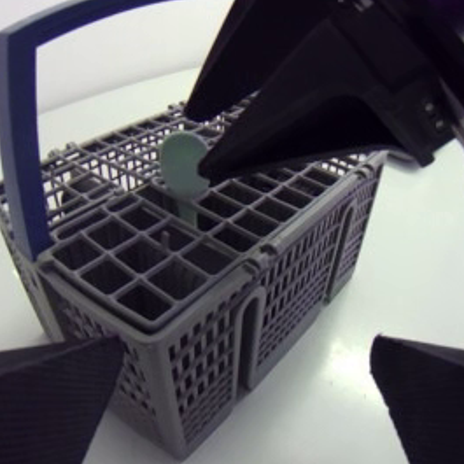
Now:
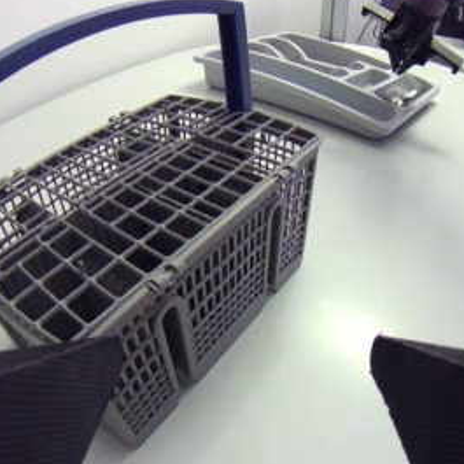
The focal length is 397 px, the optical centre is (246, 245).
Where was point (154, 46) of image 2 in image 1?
[178, 58]
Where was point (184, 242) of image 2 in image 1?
[278, 225]
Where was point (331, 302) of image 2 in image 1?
[384, 312]
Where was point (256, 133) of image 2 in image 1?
hidden
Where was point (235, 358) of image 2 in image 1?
[292, 366]
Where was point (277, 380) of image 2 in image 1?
[338, 390]
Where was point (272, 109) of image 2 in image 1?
hidden
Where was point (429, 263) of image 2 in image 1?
out of view
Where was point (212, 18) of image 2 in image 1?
hidden
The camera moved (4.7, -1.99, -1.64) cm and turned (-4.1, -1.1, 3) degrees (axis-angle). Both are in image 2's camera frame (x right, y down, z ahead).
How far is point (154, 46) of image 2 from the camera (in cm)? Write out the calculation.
Match in image 1: (178, 58)
Lens distortion: too large to triangulate
Depth by eye ≈ 80.8 cm
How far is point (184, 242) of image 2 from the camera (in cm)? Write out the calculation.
Match in image 1: (278, 225)
Lens distortion: small
With the camera's turn undone = (278, 225) rotated by (4.1, 1.1, -3) degrees = (284, 194)
Shift in x = 284 − 184 = 100 px
Pixels from centre = 284 − 246 = 38 px
Depth = (focal length × move right − pixels from centre × move ahead) ÷ shift = (397 × 4.7 − 38 × (-1.64)) ÷ 100 = (1865.9 − (-62.32)) ÷ 100 = 1928.22 ÷ 100 = 19.3 cm
